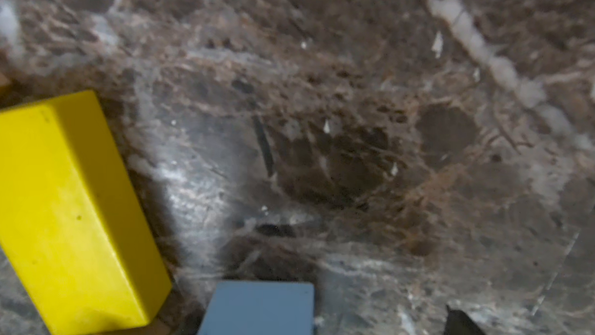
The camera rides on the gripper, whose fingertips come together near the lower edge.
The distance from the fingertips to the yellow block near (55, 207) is 7.6 cm.
